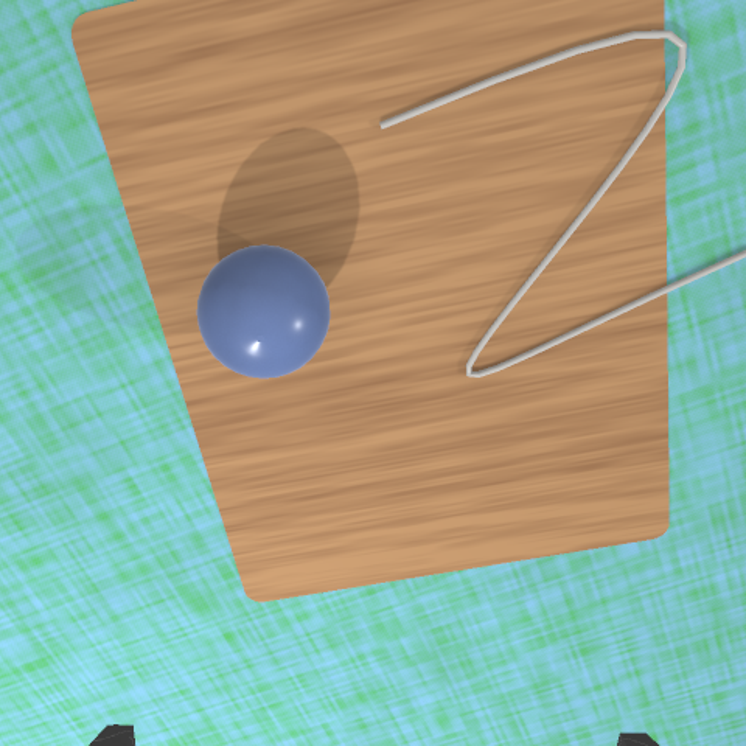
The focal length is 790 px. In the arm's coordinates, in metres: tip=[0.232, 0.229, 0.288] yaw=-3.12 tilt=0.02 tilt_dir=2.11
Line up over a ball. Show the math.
Ball: at (263, 311)
Spot straight below the gripper: (326, 206)
Gap right in the picture ≈ -0.030 m
Gap up in the picture ≈ -0.032 m
Picture right, in the arm's axes = (cos(yaw), sin(yaw)) = (cos(-3.12), sin(-3.12)) = (-1.000, -0.022)
Picture up, in the arm's axes = (-sin(yaw), cos(yaw)) = (0.022, -1.000)
Move = gap right × picture right + gap up × picture up = -0.030 × (-1.000, -0.022) + (-0.032) × (0.022, -1.000) = (0.029, 0.033) m
New position = tip + move = (0.232, 0.229) + (0.029, 0.033) = (0.261, 0.262) m
Distance to move = √(0.029² + 0.033²) = 0.044 m
Lined up already (within 0.02 m)? 0.044 ≥ 0.02, so no
